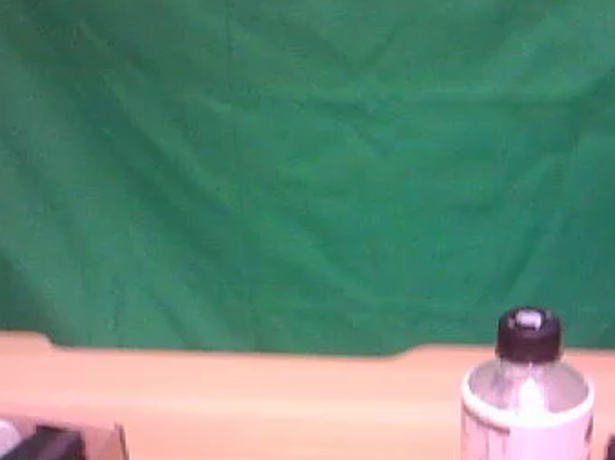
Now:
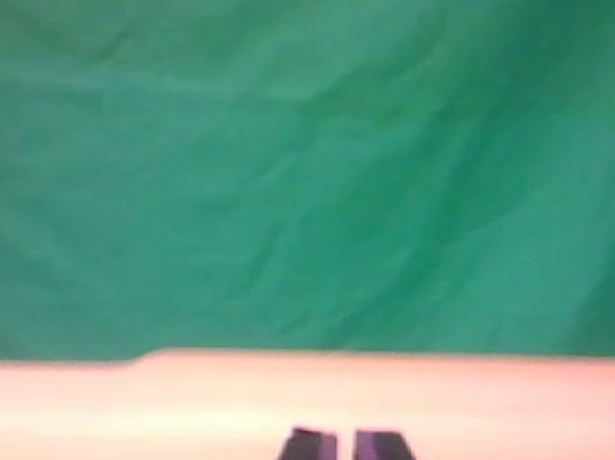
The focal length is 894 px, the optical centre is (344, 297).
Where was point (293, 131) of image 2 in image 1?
[555, 129]
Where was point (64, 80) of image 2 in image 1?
[330, 91]
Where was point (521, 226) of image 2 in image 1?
out of view
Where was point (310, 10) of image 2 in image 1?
[575, 2]
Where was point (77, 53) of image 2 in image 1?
[343, 64]
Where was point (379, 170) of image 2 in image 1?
out of view
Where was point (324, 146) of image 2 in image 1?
[587, 142]
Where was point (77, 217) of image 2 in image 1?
[339, 222]
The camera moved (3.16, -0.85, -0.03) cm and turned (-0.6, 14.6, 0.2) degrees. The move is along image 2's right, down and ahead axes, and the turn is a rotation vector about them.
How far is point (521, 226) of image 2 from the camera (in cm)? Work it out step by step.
Same point in image 1: out of view, so can't triangulate
Estimated depth ≈ 106.4 cm
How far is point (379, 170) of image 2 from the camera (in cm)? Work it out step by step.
Same point in image 1: out of view, so can't triangulate
Estimated depth ≈ 102.7 cm
